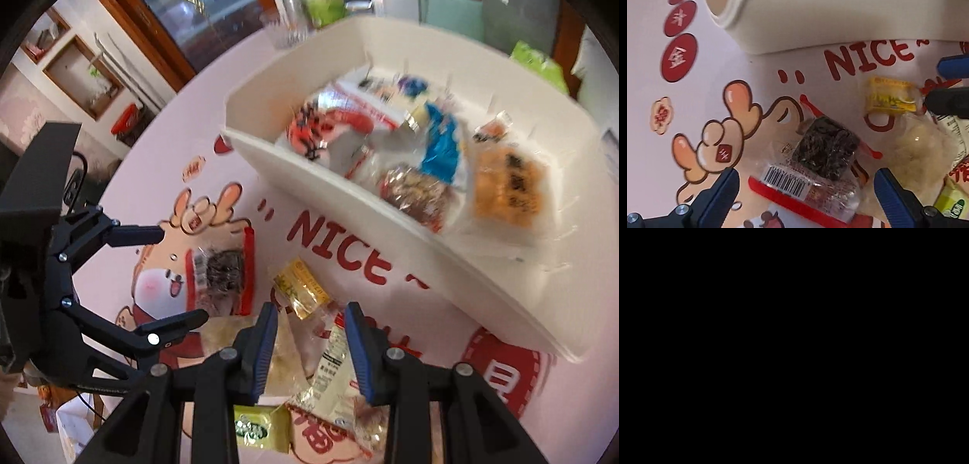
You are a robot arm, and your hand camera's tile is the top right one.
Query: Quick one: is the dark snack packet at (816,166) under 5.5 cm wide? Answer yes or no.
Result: yes
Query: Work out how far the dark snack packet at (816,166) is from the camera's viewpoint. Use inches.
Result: I'd estimate 5.3 in.
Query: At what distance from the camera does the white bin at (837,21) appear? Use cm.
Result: Approximately 13.2 cm.
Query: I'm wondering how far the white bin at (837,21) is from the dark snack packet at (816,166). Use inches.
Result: Close to 4.3 in.
